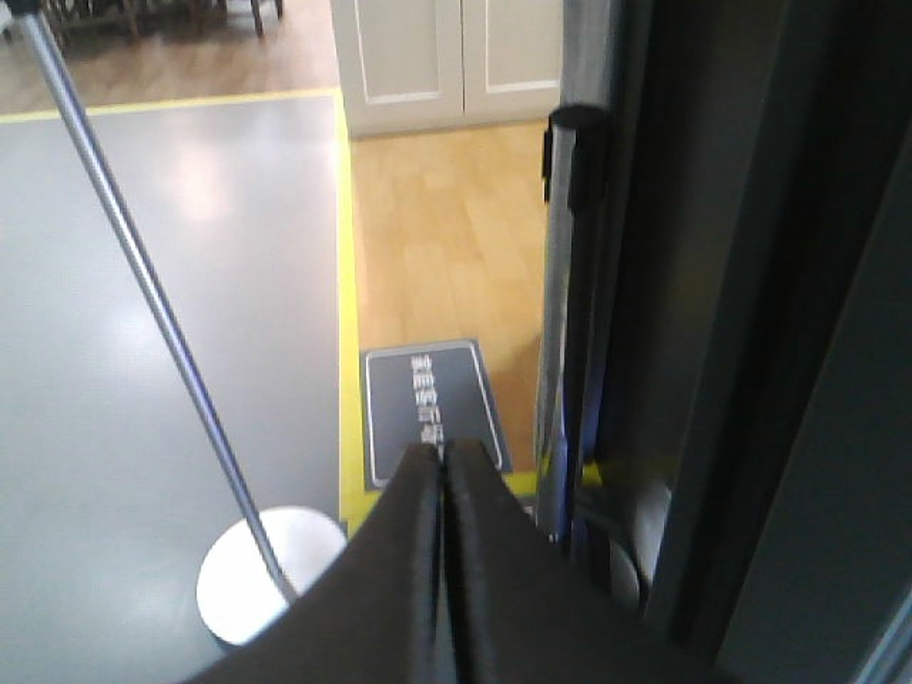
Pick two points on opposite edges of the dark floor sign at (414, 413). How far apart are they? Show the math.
Physical span ≈ 29.8 cm
Edge pixels: (365, 420), (494, 403)
Span in pixels = √((494 − 365)² + (420 − 403)²) = 130 px
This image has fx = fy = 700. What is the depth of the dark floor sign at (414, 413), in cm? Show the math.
Depth = focal length × physical span ÷ span in pixels = 700 × 29.8 ÷ 130 = 160.5 cm
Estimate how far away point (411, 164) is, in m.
2.666
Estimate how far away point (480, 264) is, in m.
2.105
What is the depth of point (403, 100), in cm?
283.9
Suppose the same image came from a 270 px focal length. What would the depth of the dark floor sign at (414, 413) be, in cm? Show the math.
Depth = focal length × physical span ÷ span in pixels = 270 × 29.8 ÷ 130 = 61.9 cm
